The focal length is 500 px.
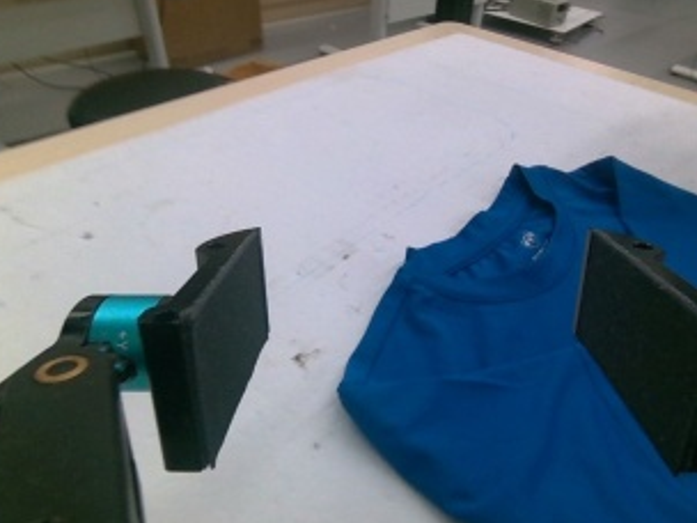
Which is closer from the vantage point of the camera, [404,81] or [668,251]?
[668,251]

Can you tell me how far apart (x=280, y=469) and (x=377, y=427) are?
40 millimetres

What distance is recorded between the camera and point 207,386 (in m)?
0.074

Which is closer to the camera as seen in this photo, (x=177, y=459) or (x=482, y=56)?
(x=177, y=459)

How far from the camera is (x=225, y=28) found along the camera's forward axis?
2.256 meters

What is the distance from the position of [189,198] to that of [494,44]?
1.469ft

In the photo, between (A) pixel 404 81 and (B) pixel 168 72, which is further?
(B) pixel 168 72

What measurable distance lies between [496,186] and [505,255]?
0.279 ft

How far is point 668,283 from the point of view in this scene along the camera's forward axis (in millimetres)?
78

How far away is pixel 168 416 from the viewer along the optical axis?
7.2 cm

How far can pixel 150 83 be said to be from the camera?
103.7 centimetres

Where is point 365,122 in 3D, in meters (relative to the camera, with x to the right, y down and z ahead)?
(0.015, -0.117, 0.418)

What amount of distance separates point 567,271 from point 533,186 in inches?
2.98

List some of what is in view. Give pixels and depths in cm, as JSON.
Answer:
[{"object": "shirt", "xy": [535, 358], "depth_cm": 22.8}]

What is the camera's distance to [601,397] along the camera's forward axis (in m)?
0.212

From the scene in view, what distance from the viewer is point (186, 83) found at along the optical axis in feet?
3.427

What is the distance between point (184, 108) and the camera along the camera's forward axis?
0.429 metres

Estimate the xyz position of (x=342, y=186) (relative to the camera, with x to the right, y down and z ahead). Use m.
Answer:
(-0.003, -0.051, 0.344)
